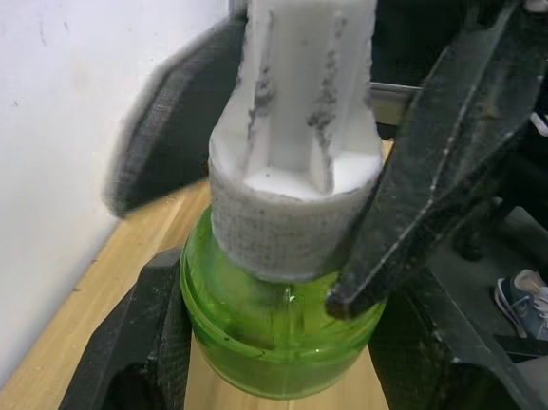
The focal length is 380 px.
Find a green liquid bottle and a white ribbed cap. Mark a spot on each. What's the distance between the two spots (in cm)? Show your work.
Green liquid bottle: pixel (273, 332), depth ≈ 6.2 cm
White ribbed cap: pixel (296, 142), depth ≈ 5.1 cm
Offset in the image plane ≈ 2.9 cm
Depth offset = 6.2 - 5.1 = 1.1 cm
Distance = sqrt(offset in the image plane^2 + depth offset^2) = sqrt(2.9^2 + 1.1^2) = 3.1 cm
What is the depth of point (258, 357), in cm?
6.3
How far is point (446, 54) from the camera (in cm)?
6.2
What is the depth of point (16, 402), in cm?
24.3
